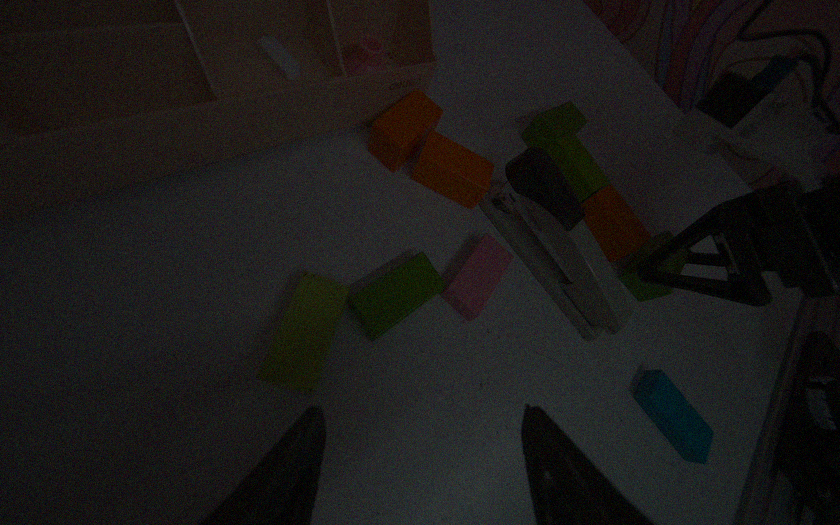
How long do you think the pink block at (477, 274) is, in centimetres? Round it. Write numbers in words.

Six centimetres

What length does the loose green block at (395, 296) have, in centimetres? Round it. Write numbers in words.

Six centimetres

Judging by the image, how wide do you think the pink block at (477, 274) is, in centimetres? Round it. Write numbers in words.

Three centimetres

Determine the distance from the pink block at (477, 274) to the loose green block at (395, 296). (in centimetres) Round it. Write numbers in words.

Six centimetres

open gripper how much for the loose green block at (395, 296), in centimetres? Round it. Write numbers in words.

Three centimetres

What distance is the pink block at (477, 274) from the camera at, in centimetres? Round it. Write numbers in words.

Twenty-one centimetres

